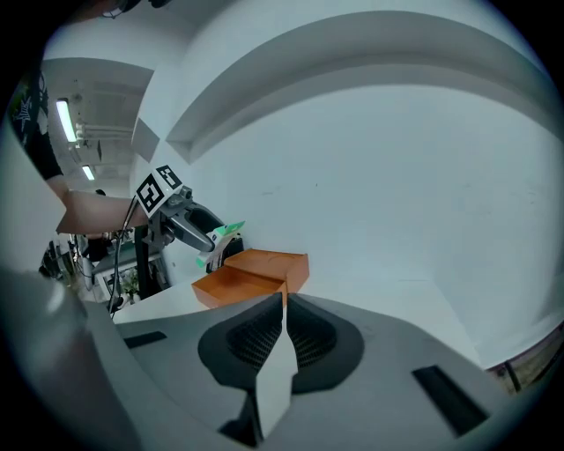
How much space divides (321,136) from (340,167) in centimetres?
12.9

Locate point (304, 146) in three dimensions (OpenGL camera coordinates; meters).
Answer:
(0.076, 0.274, -0.415)

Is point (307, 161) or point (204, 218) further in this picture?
point (307, 161)

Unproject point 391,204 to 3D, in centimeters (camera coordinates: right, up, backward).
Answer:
(31.4, 6.1, -31.7)

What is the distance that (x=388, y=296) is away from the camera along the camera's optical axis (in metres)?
0.28

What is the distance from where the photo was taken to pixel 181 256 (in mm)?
750

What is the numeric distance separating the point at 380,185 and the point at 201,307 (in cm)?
63.8

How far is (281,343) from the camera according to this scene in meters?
0.21

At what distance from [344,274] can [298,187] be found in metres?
0.34

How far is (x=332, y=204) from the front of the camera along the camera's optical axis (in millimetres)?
401

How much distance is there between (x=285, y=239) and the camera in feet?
1.64

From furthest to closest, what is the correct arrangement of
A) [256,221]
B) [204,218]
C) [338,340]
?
[256,221], [204,218], [338,340]

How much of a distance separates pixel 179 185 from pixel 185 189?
1.7 centimetres

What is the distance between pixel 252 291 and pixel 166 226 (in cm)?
29.3

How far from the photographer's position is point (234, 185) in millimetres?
593

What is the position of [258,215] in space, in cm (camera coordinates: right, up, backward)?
(-9.9, 4.4, -54.6)

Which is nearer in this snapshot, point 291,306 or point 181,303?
point 291,306

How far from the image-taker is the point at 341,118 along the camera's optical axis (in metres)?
0.34

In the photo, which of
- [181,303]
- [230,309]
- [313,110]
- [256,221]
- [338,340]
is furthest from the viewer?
[256,221]

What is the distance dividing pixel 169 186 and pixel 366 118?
1.785 ft

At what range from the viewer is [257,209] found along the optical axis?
545mm

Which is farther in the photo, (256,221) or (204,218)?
(256,221)

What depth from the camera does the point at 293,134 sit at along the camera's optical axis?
426 millimetres
